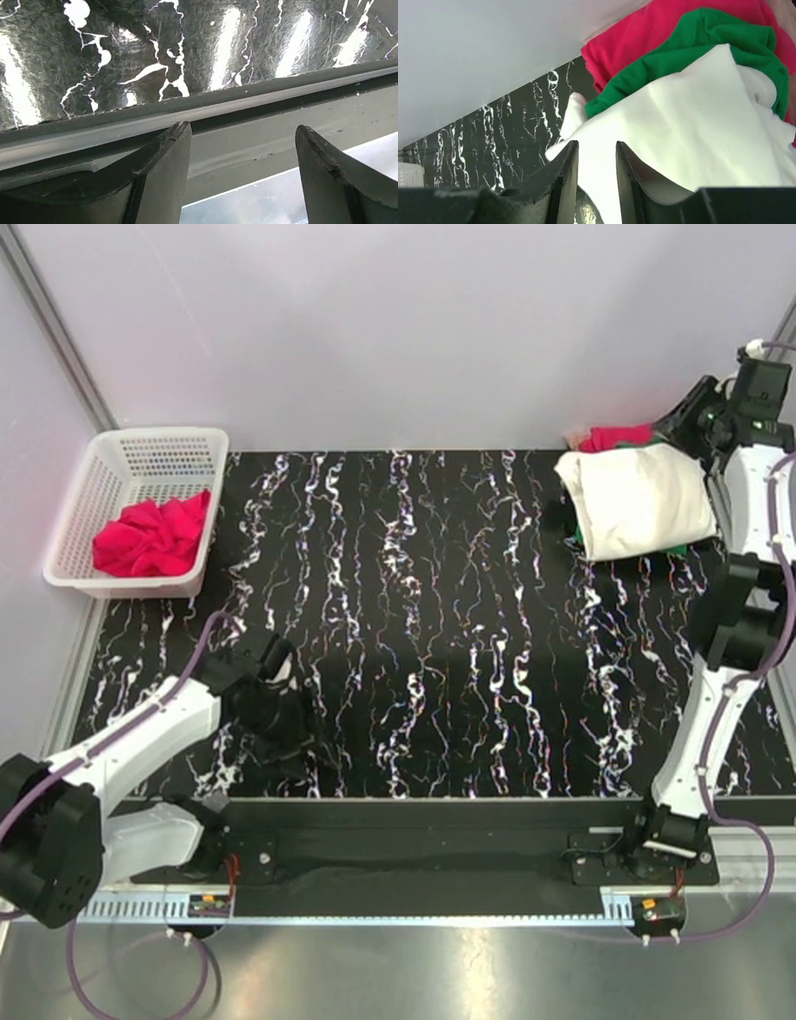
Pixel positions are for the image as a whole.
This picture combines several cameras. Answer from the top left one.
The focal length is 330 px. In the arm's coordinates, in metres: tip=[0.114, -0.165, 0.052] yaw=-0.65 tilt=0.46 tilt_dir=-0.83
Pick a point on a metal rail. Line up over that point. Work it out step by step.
Metal rail: at (231, 102)
Going straight down, the gripper lands at: (207, 61)
Offset right in the picture ≈ 0.013 m
Offset up in the picture ≈ -0.054 m
Picture right, in the arm's axes = (cos(yaw), sin(yaw)) = (cos(-0.65), sin(-0.65)) = (0.796, -0.605)
Picture up, in the arm's axes = (-sin(yaw), cos(yaw)) = (0.605, 0.796)
Move = offset right × picture right + offset up × picture up = 0.013 × (0.796, -0.605) + (-0.054) × (0.605, 0.796) = (-0.022, -0.051) m
Target = tip + move = (0.114, -0.165) + (-0.022, -0.051) = (0.092, -0.216) m
Length of the move = √((-0.022)² + (-0.051)²) = 0.056 m
Lined up before the move (within 0.02 m)? 0.056 ≥ 0.02, so no
